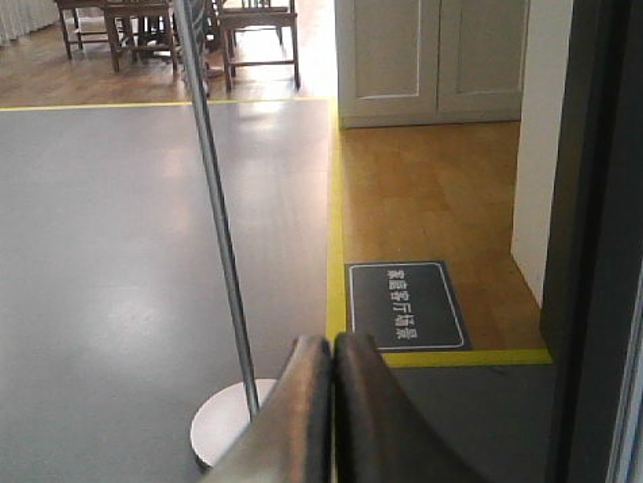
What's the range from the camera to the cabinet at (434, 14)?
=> 2.95 m.
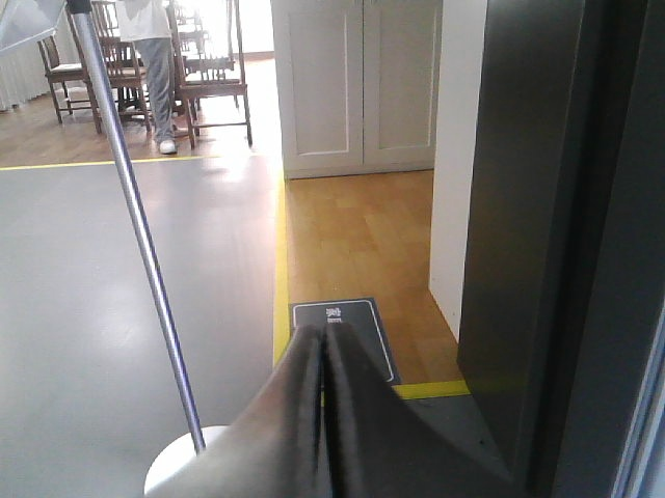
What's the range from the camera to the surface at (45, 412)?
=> 1.41 m.
